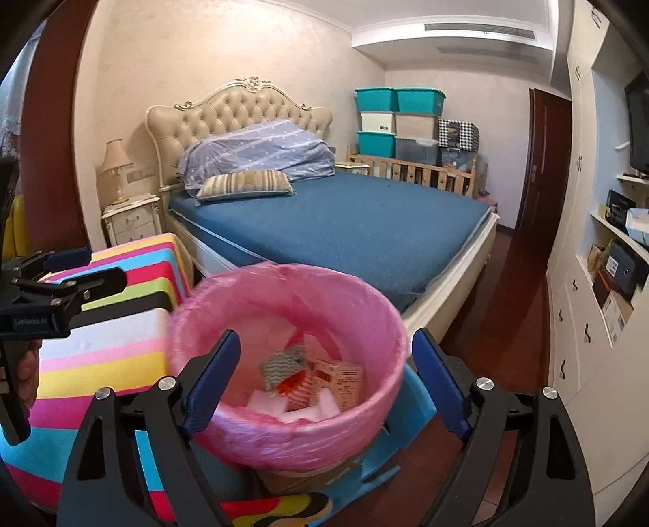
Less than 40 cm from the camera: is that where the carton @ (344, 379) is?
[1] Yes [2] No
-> 1
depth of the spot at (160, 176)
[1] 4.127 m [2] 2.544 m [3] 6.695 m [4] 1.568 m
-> 4
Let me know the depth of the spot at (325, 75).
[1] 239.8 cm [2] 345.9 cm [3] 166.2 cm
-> 1
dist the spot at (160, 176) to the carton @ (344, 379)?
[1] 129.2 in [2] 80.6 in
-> 2
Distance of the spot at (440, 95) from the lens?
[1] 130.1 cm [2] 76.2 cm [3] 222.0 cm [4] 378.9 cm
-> 3
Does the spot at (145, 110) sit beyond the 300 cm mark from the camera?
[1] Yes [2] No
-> 2
